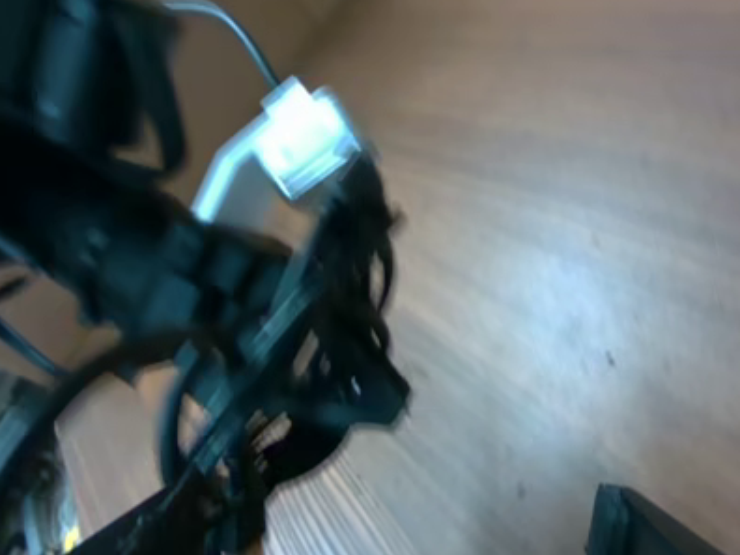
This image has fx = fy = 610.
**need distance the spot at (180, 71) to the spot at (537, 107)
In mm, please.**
~533 mm.

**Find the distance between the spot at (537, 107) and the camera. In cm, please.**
~53.6 cm.

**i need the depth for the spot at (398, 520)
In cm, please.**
~42.2 cm.

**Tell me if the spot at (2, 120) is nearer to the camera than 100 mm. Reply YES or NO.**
NO.

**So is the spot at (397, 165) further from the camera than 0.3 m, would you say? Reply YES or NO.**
YES.

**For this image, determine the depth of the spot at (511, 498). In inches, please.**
~14.8 in.

